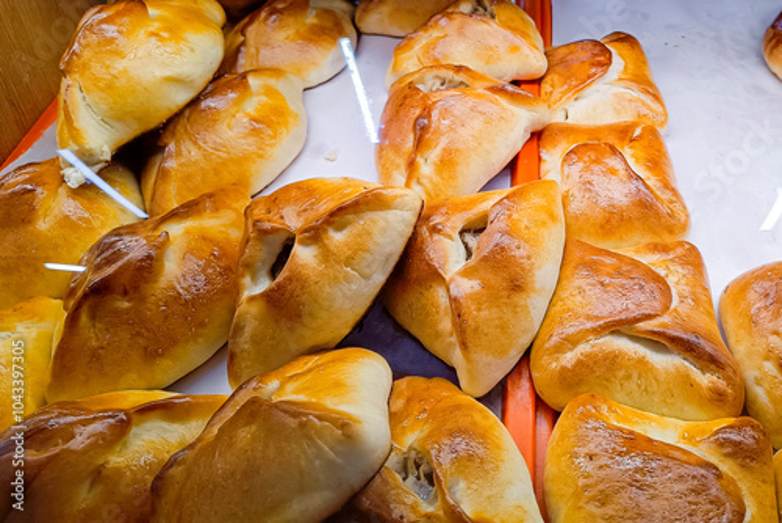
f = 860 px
Question: Does the baked pastry located at (480, 279) fit in 7 centimetres of space side to side?
Answer: no

Question: Let me know the depth of the baked pastry located at (480, 279).
Answer: About 44 centimetres from the camera.

